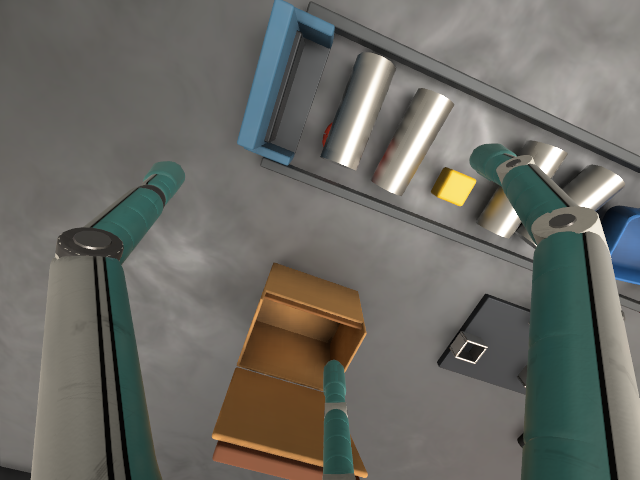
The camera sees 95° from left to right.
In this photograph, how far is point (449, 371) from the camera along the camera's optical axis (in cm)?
40.9

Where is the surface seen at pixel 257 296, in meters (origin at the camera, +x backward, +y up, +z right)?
(-0.366, -0.071, -0.078)

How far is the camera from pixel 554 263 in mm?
68

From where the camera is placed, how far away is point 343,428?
0.510 feet

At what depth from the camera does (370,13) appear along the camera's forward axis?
0.835 ft

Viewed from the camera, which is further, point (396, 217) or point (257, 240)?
point (257, 240)

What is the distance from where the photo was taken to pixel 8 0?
254 millimetres

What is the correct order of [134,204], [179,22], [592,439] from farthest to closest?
[179,22] → [134,204] → [592,439]

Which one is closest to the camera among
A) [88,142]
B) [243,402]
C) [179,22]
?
[243,402]

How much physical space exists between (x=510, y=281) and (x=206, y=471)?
0.567 m

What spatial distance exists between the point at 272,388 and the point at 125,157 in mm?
278

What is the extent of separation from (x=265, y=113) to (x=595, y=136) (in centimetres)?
30.3

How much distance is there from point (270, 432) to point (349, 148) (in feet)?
0.752

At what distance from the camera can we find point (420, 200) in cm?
31.7

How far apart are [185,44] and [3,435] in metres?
0.660

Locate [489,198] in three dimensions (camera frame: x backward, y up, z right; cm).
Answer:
(-31.5, 4.5, 18.3)

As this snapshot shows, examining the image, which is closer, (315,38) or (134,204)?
(134,204)

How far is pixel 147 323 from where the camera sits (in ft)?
1.258

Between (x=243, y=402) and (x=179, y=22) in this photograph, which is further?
(x=179, y=22)

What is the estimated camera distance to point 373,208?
0.302 m

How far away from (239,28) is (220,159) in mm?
117

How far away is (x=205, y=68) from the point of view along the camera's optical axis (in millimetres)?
272

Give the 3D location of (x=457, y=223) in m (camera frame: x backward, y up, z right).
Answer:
(-0.326, 0.018, 0.153)
